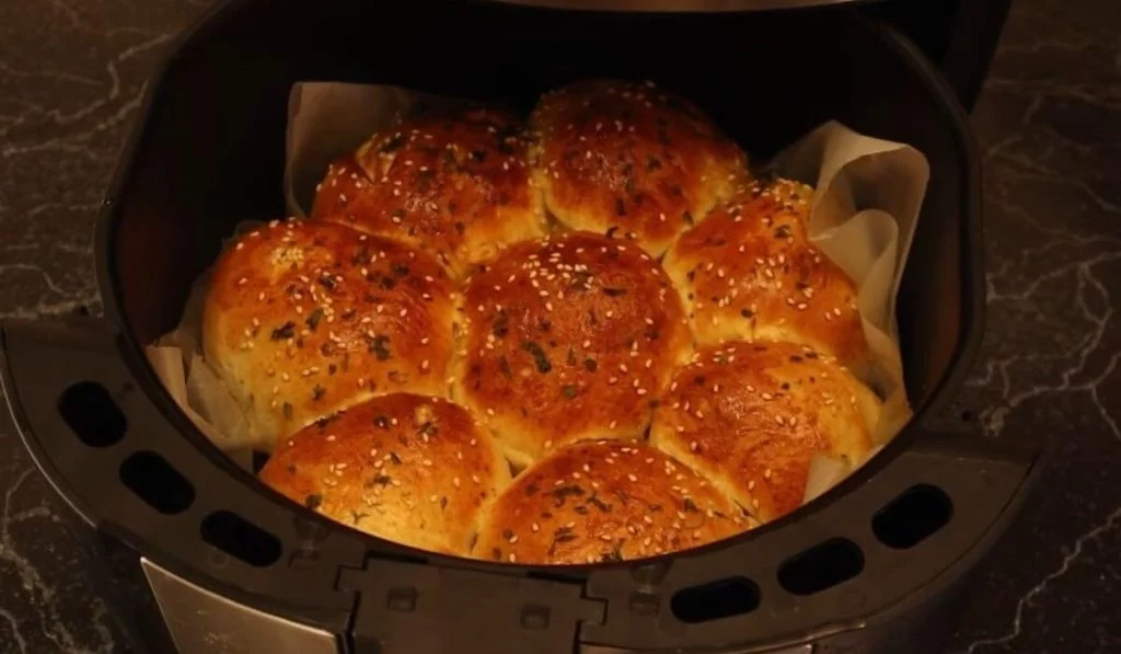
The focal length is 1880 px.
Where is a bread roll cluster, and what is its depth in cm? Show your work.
Pixel: (545, 332)
Edge pixels: (203, 332), (865, 343)
Size in pixels = sqrt((865 - 203)^2 + (343 - 332)^2) = 662 px
Actual size ≈ 19.0 cm
Depth = focal length * actual size / size in pixels = 1880 * 19.0 / 662 = 54.0 cm
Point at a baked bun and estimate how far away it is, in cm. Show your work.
Pixel: (604, 508)
Edge pixels: (483, 517), (735, 504)
Size in pixels = sqrt((735 - 483)^2 + (517 - 504)^2) = 252 px
Actual size ≈ 6.6 cm
Depth = focal length * actual size / size in pixels = 1880 * 6.6 / 252 = 49.2 cm
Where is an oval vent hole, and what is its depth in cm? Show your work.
Pixel: (715, 600)
Edge pixels: (669, 608), (758, 593)
Size in pixels = sqrt((758 - 669)^2 + (608 - 593)^2) = 90 px
Actual size ≈ 2.1 cm
Depth = focal length * actual size / size in pixels = 1880 * 2.1 / 90 = 43.9 cm
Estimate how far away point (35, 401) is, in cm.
44.7
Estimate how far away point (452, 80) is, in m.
0.60
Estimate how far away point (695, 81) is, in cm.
60.2
